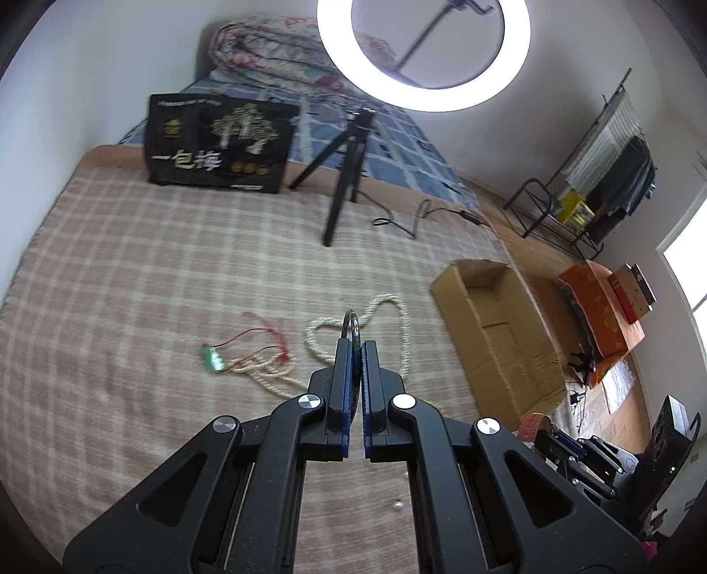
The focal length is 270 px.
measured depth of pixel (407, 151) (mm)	831
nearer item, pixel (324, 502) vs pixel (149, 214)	pixel (324, 502)
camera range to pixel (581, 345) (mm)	1206
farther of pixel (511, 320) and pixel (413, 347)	pixel (511, 320)
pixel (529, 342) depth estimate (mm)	399
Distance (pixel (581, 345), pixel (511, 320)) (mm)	1400
